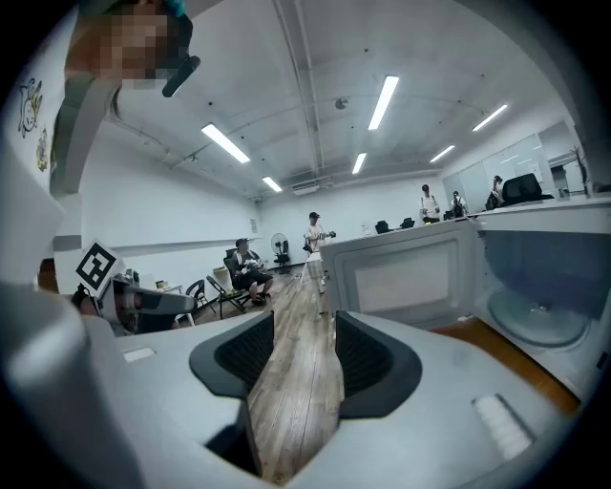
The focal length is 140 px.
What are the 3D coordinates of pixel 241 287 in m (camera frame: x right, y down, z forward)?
(-1.114, 0.766, 2.351)

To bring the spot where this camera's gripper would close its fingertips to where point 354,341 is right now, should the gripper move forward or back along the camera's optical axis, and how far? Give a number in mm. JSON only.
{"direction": "back", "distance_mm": 36}

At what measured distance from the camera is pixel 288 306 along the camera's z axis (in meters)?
2.266

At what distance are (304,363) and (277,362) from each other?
0.252 metres

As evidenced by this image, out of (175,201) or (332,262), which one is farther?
(175,201)

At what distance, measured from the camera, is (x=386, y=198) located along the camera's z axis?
4553 mm

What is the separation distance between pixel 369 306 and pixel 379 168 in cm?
548.3

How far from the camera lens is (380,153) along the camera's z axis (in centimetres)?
378.3

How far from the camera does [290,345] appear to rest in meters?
1.308

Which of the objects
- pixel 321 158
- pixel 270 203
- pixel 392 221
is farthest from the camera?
pixel 270 203

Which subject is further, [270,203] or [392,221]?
[270,203]

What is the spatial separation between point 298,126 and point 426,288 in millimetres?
3391

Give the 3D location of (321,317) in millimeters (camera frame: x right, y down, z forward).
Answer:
(215, 968, 1751)

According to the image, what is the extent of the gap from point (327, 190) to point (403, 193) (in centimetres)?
272.5

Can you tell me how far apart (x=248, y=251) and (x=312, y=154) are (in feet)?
9.814

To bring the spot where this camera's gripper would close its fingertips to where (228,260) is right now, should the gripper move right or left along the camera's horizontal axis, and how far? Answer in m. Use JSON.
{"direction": "left", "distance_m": 1.370}

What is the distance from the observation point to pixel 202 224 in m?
2.802

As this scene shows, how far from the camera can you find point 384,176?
14.248 ft

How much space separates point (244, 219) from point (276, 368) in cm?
423.0

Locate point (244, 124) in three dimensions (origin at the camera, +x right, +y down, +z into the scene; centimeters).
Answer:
(-108.1, -214.6, 206.1)

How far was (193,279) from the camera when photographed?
2371 mm

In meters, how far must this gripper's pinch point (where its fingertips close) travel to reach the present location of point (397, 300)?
0.283

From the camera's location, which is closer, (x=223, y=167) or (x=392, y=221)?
(x=223, y=167)

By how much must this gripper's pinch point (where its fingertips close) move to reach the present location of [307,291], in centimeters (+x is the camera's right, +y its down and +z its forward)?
(6.8, 89.1, 261.5)

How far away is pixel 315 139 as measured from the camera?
3048 millimetres

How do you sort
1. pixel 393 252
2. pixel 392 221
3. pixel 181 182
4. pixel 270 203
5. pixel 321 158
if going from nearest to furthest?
1. pixel 393 252
2. pixel 181 182
3. pixel 321 158
4. pixel 392 221
5. pixel 270 203

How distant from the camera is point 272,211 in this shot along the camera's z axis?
5.297 meters
